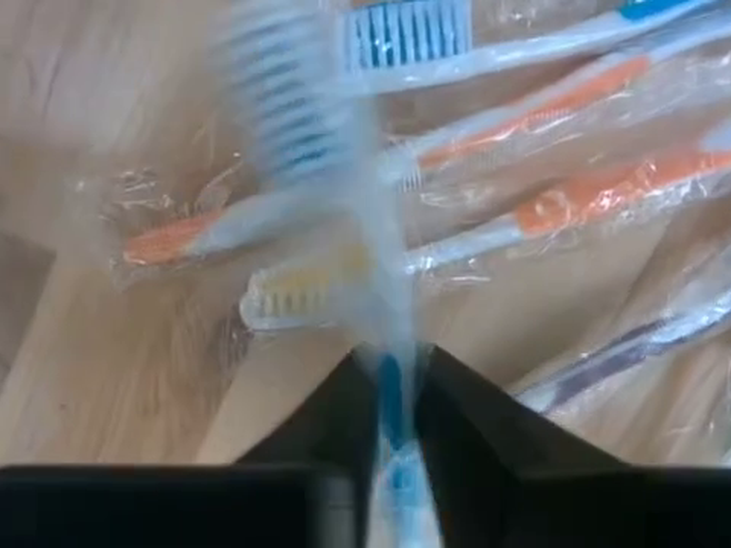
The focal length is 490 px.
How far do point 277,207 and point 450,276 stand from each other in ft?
0.147

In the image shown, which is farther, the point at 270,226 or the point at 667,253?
the point at 667,253

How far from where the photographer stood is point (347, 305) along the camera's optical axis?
4.32 inches

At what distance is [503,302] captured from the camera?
0.126 m

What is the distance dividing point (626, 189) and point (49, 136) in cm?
12.6

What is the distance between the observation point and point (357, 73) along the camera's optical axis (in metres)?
0.098

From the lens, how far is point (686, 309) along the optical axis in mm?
130

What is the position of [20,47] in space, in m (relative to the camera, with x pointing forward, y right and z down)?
(0.088, -0.063, -0.041)

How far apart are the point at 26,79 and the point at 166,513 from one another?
9.1cm

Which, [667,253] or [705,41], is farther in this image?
[667,253]

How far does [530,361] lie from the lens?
13.2cm

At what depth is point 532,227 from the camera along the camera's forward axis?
0.379 ft

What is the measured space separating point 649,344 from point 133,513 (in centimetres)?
13.2

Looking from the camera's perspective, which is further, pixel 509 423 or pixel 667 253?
pixel 667 253

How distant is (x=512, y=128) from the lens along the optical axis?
10.8cm

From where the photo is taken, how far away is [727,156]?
0.406 ft

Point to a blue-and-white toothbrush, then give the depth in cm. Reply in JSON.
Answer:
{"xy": [323, 168], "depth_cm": 10.1}

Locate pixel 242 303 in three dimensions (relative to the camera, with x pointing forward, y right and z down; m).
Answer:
(0.108, -0.027, 0.007)
